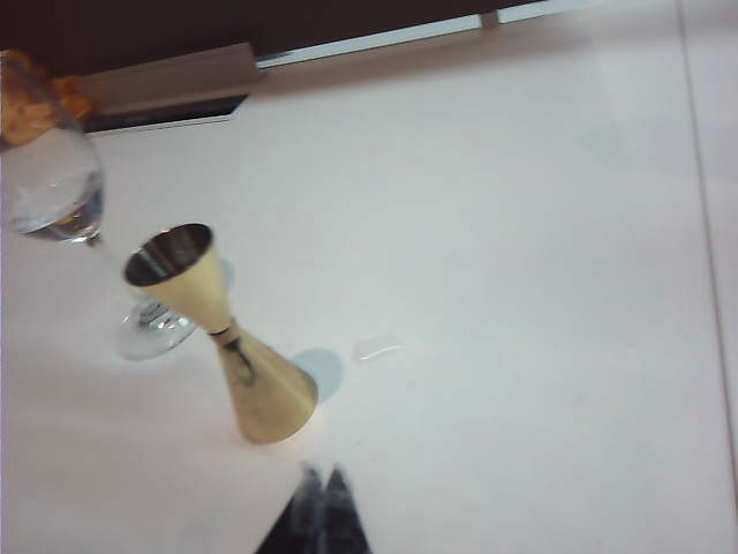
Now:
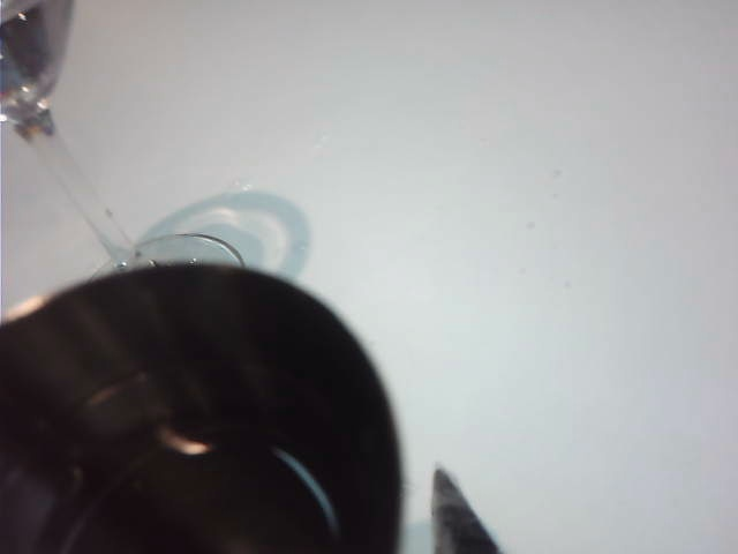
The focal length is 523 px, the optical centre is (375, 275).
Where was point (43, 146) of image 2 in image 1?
[99, 247]
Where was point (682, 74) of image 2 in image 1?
[411, 140]
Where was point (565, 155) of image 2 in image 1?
[354, 196]
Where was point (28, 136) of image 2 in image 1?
[92, 244]
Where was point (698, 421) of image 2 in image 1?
[403, 283]
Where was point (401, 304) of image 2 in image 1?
[281, 283]
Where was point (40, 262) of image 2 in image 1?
[90, 326]
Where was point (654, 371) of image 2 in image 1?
[388, 272]
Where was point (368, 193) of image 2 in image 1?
[259, 241]
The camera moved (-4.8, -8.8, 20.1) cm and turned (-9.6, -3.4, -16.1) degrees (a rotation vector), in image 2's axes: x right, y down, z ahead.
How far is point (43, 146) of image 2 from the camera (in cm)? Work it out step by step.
In image 1: (99, 247)
Lens distortion: small
Corrected for the turn = (99, 247) rotated by (9.6, 3.4, 16.1) degrees = (159, 88)
Parallax in x = 159 − 43 = 116 px
Pixels from centre = 159 − 375 = -216 px
Depth = (focal length × move right − pixels from centre × move ahead) ÷ parallax = (523 × (-4.8) − (-216) × 20.1) ÷ 116 = (-2510.4 − (-4341.6)) ÷ 116 = 1831.2 ÷ 116 = 15.8 cm
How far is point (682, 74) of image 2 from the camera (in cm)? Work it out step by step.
In image 1: (411, 140)
Lens distortion: small
Corrected for the turn = (411, 140) rotated by (9.6, 3.4, 16.1) degrees = (496, 62)
Parallax in x = 496 − 682 = -186 px
Pixels from centre = 496 − 375 = 121 px
Depth = (focal length × move right − pixels from centre × move ahead) ÷ parallax = (523 × (-4.8) − 121 × 20.1) ÷ (-186) = (-2510.4 − 2432.1) ÷ (-186) = -4942.5 ÷ (-186) = 26.6 cm
